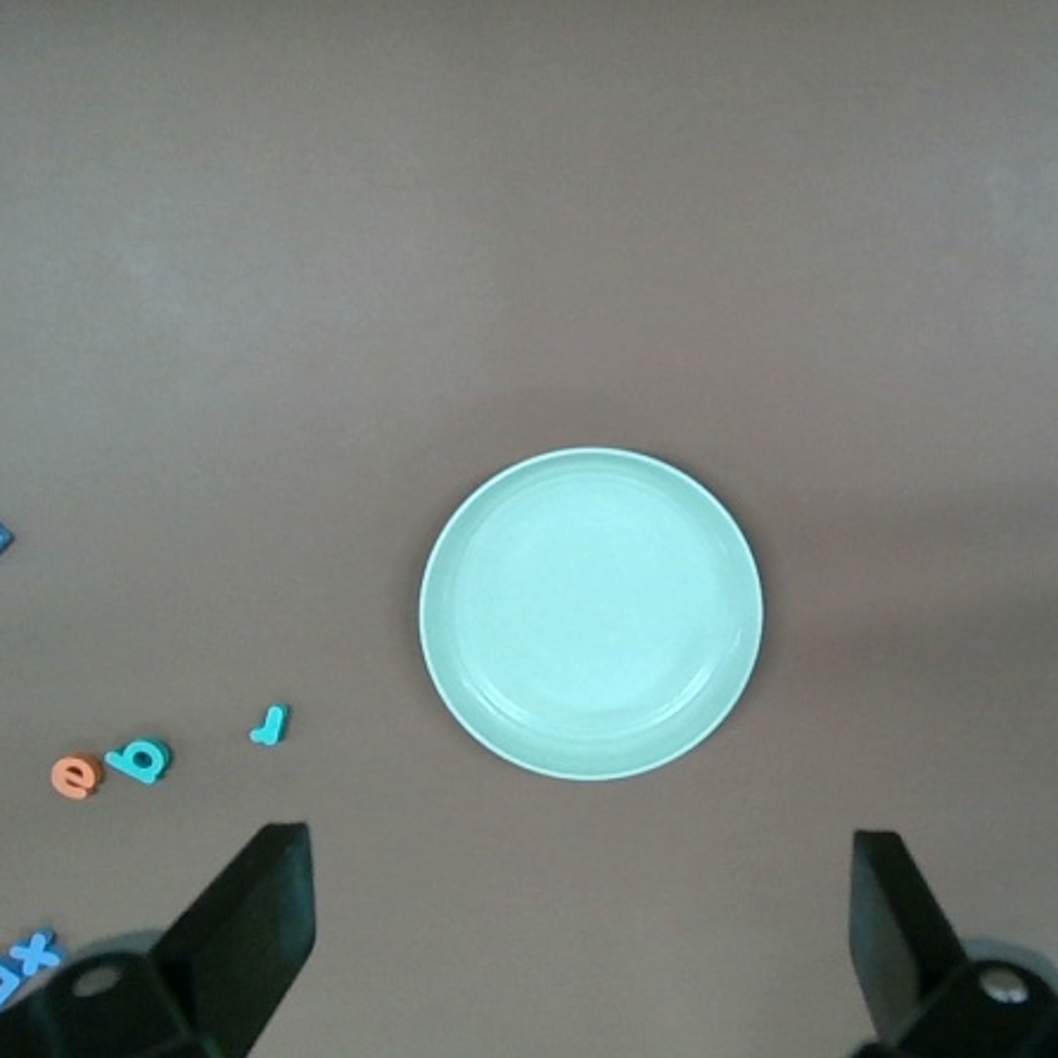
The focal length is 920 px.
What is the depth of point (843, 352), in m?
0.537
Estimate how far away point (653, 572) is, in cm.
54.9
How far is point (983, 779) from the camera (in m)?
0.585
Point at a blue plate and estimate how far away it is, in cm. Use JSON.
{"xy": [589, 601], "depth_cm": 55.1}
